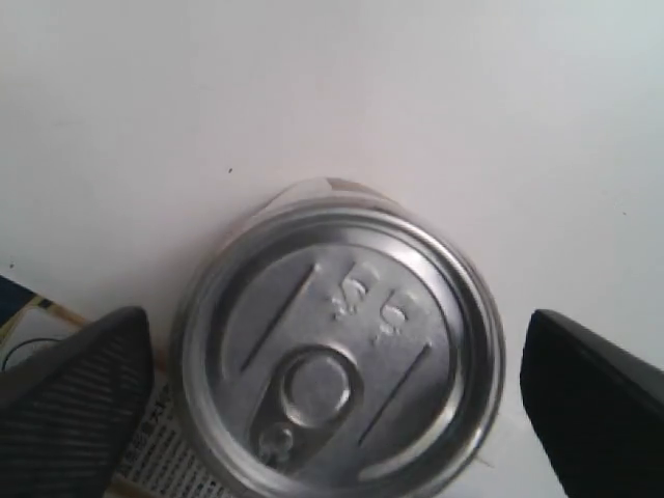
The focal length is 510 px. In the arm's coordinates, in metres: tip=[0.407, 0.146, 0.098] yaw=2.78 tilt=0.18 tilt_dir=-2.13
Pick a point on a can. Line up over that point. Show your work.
Can: pixel (337, 367)
Spot straight below the gripper: (337, 372)
Gap right in the picture ≈ -0.001 m
Gap up in the picture ≈ 0.005 m
Picture right, in the arm's axes = (cos(yaw), sin(yaw)) = (cos(2.78), sin(2.78)) = (-0.935, 0.354)
Picture up, in the arm's axes = (-sin(yaw), cos(yaw)) = (-0.354, -0.935)
Move = gap right · picture right + gap up · picture up = -0.001 · (-0.935, 0.354) + 0.005 · (-0.354, -0.935) = (-0.001, -0.005) m
New position = tip + move = (0.407, 0.146) + (-0.001, -0.005) = (0.406, 0.141) m
Length of the move = √((-0.001)² + (-0.005)²) = 0.005 m
Lined up before moving (within 0.02 m)? 0.005 < 0.02, so yes
